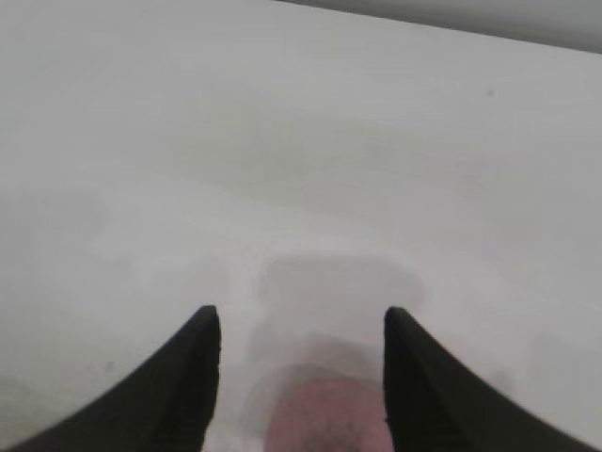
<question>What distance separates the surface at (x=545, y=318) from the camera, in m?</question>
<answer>0.26 m</answer>
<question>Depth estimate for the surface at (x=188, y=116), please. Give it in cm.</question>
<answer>31 cm</answer>
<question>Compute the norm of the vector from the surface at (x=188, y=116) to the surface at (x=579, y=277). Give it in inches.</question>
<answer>10 in</answer>
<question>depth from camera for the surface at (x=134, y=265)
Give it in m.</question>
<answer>0.29 m</answer>
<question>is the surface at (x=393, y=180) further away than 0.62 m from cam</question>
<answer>No</answer>
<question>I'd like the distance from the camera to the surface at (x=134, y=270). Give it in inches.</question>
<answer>11 in</answer>
